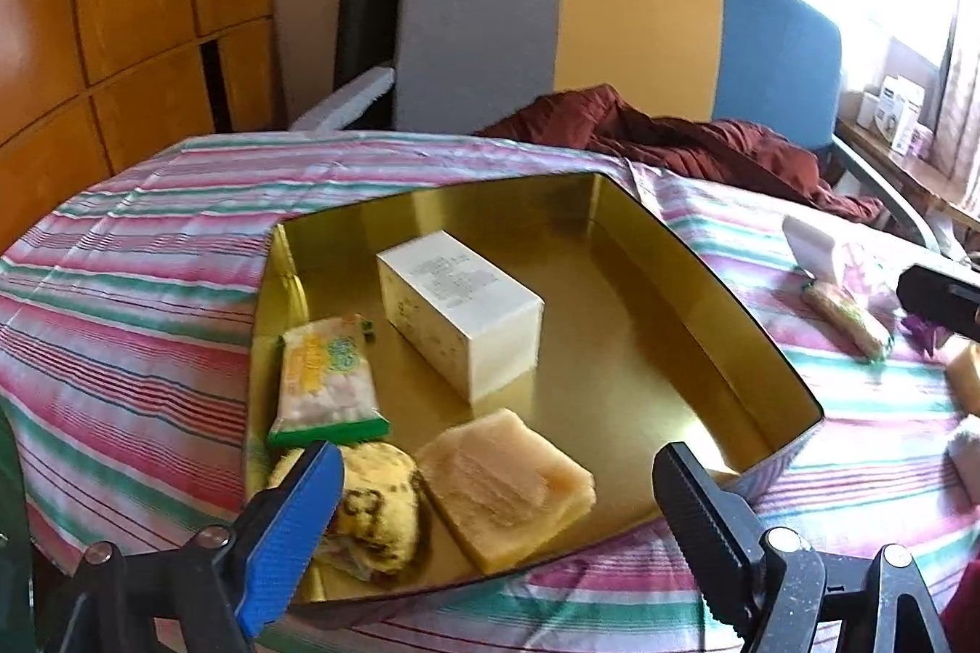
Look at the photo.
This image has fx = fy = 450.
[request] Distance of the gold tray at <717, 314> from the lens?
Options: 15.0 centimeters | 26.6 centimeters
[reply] 26.6 centimeters
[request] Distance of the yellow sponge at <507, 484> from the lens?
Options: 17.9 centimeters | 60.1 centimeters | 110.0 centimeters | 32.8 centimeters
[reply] 17.9 centimeters
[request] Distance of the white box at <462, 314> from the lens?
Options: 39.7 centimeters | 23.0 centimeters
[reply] 23.0 centimeters
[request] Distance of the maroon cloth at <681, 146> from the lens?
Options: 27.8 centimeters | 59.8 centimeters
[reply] 59.8 centimeters
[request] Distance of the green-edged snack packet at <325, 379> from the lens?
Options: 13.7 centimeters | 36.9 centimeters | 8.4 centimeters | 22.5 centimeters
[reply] 22.5 centimeters
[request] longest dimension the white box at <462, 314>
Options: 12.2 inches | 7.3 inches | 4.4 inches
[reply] 4.4 inches
